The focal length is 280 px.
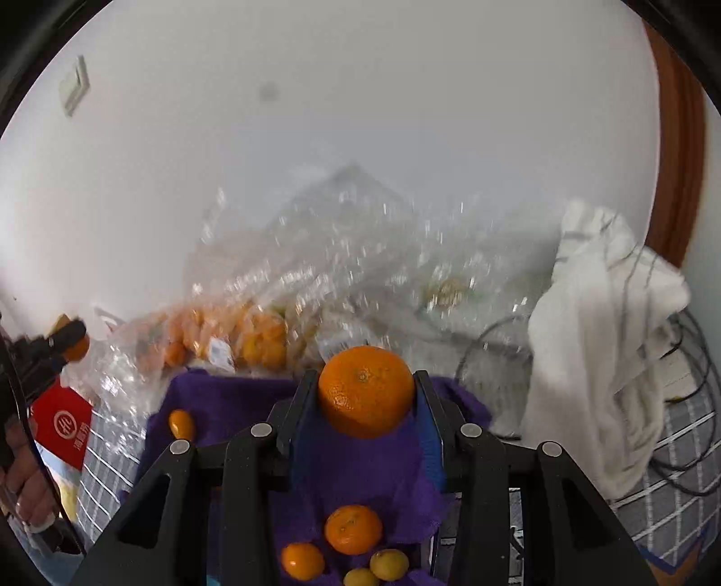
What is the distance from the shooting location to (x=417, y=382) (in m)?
0.110

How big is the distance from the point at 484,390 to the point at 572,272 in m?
0.126

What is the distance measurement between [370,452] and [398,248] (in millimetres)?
182

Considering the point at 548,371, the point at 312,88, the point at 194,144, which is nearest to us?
the point at 548,371

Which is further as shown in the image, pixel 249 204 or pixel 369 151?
pixel 249 204

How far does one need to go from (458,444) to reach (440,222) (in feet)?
0.709

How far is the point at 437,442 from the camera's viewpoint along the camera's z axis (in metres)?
0.074

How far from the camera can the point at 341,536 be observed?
14.0 centimetres

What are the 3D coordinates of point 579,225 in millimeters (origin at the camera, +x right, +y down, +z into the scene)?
(235, -89, 229)

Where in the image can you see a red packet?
(61, 426)

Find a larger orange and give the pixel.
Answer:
[366,397]

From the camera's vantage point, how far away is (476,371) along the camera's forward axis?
237 millimetres

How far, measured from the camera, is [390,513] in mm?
163

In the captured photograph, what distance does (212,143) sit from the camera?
237 millimetres

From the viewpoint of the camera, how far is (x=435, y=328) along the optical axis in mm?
263

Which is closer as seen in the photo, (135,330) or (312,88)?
(312,88)

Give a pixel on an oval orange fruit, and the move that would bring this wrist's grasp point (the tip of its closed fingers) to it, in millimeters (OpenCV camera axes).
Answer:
[181,424], offset (-210, 97, 115)

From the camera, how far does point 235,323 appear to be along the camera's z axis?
32.6 cm

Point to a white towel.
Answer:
(604,343)

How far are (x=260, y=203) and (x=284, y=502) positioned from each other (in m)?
0.303

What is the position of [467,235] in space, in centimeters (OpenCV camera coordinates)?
(9.7, -6.8, 24.5)
